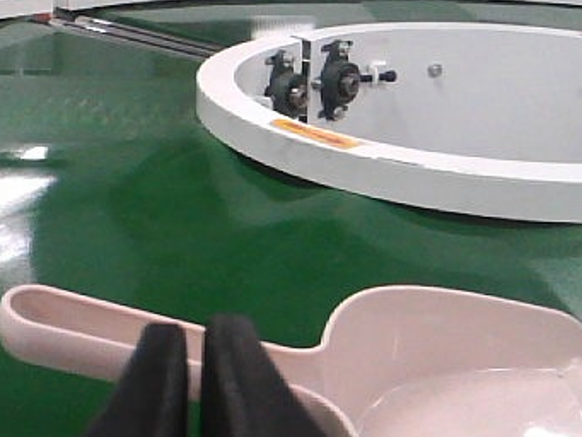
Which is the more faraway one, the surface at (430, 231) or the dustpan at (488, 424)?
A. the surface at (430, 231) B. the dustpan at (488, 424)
A
